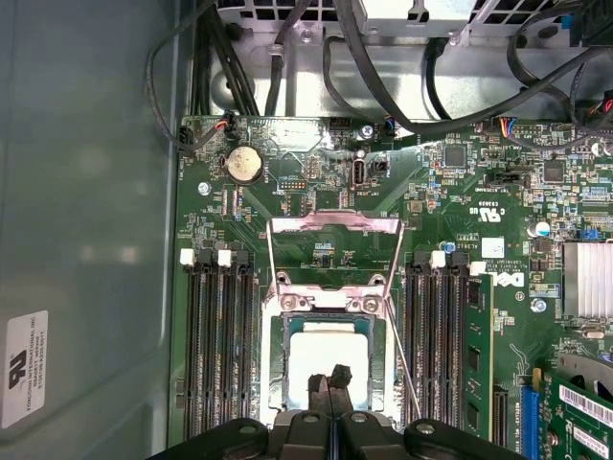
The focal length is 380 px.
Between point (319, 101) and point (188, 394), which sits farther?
point (319, 101)

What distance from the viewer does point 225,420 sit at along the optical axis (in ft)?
0.705

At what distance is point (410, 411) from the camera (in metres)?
0.215

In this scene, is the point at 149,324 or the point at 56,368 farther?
the point at 149,324

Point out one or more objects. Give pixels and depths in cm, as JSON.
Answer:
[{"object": "cpu", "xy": [316, 350], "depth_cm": 21.0}, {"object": "open socket", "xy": [275, 357], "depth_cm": 21.7}]

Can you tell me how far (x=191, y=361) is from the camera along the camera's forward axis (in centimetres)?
21.6

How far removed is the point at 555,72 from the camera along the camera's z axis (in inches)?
8.01

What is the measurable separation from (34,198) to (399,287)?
0.580 feet

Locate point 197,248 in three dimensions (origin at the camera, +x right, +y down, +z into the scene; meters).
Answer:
(-0.063, 0.008, 0.222)

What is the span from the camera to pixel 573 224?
21.9 cm

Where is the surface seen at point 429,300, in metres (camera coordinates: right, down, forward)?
(0.071, 0.037, 0.215)

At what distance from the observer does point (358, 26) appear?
15.5 centimetres

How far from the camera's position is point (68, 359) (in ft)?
0.421

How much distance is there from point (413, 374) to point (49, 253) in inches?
7.37

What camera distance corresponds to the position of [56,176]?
11.8 cm

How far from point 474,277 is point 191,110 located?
0.640 ft

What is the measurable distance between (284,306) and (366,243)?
5.9 centimetres

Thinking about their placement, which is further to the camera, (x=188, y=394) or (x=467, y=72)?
(x=467, y=72)
